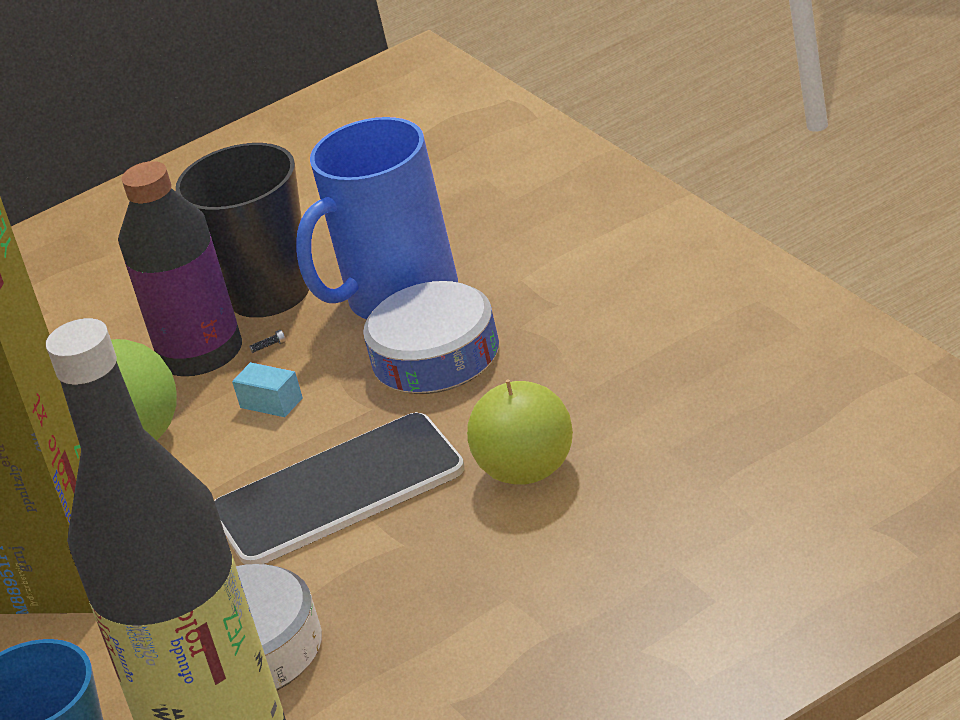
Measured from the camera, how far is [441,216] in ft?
5.603

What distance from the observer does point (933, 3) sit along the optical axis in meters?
3.579

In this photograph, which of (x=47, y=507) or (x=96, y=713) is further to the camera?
(x=47, y=507)

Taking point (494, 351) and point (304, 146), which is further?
point (304, 146)

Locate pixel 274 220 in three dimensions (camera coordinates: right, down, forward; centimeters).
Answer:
(-13.8, -9.4, 170.5)

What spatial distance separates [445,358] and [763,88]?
1939mm

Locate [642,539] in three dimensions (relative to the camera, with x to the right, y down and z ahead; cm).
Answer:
(9.5, 10.5, 148.2)

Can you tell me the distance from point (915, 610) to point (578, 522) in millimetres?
218

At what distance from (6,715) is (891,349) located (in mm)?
588

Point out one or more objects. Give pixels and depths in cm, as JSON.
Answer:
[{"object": "phone", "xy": [337, 488], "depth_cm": 156.5}, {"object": "cup", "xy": [251, 223], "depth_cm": 169.7}]

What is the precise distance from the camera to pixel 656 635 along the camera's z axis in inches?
55.64

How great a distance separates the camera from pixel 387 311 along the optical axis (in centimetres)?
166.4

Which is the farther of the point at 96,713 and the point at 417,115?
the point at 417,115

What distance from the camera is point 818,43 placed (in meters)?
3.551

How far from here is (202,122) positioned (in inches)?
83.01

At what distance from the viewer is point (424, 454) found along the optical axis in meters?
1.576

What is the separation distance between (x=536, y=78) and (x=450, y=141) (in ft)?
5.737

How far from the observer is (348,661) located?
144.6cm
